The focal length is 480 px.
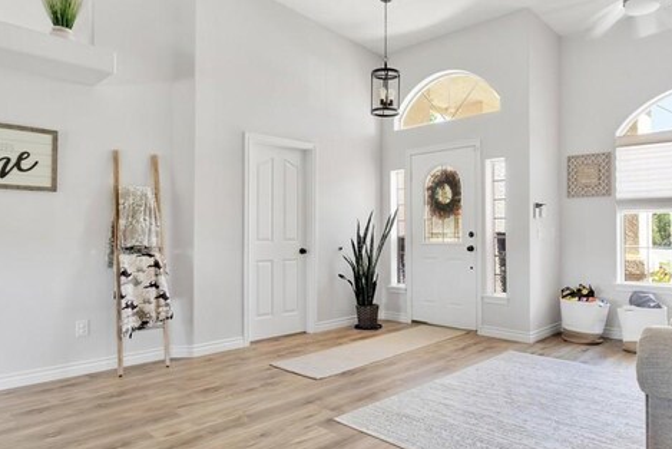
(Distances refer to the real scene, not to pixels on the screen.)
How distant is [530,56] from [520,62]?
0.11 metres

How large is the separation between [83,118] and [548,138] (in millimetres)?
4261

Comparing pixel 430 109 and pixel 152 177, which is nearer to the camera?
pixel 152 177

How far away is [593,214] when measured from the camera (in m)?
4.71

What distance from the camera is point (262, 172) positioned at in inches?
190

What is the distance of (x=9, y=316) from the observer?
3.60 metres

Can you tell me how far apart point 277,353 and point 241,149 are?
1.89 meters

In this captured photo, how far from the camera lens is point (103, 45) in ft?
13.0

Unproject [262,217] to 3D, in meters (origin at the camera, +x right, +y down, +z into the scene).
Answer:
(-0.71, -0.08, 4.82)

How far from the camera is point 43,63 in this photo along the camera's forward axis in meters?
3.48

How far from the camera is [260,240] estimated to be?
15.8 ft

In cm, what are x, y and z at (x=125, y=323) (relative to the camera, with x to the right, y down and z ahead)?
(-157, 74, 381)

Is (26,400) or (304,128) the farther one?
(304,128)

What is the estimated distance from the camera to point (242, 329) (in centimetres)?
455

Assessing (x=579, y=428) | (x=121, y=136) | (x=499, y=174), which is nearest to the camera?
(x=579, y=428)

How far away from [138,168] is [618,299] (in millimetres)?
4620

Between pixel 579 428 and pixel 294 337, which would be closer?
pixel 579 428

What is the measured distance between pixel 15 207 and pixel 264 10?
9.01ft

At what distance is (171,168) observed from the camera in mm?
4274

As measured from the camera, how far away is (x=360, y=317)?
528cm

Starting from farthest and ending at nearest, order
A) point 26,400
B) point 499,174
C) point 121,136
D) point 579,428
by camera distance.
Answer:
point 499,174 → point 121,136 → point 26,400 → point 579,428

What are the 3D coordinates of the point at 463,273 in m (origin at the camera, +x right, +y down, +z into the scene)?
(1.39, 0.52, 5.05)

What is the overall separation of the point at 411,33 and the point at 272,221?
2605mm
